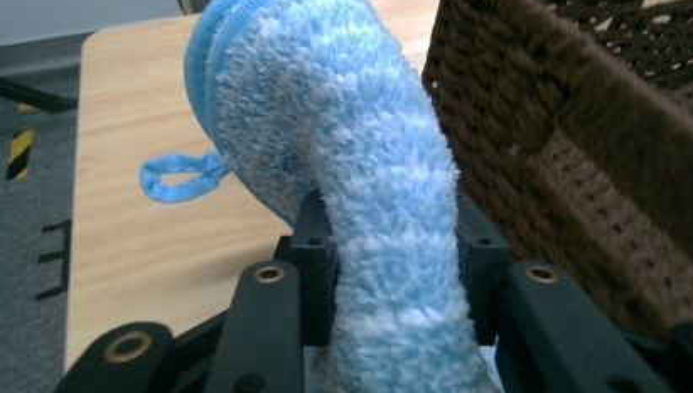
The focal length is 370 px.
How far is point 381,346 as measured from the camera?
6.8 cm

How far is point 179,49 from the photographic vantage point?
0.313m

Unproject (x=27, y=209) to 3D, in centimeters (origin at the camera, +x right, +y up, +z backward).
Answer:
(-79.8, -3.4, -90.3)

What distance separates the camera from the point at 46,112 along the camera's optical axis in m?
1.088

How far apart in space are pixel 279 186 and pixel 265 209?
0.122 meters

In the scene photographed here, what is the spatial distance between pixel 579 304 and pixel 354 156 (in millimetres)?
49

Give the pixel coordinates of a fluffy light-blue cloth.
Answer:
(324,95)

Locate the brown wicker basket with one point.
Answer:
(558, 102)

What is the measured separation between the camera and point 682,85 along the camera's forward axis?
0.284 metres

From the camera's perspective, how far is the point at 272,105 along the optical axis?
8.8 centimetres

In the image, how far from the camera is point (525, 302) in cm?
6.4

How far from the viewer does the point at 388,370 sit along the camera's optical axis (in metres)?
0.067

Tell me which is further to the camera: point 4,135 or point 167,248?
point 4,135

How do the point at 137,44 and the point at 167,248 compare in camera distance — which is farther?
the point at 137,44

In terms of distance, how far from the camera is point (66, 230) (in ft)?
2.881

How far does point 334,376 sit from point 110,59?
33.8 centimetres

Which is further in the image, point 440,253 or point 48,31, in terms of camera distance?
point 48,31

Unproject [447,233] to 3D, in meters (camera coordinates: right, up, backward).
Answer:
(0.021, -0.008, -0.076)

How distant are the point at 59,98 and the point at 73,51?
266 mm
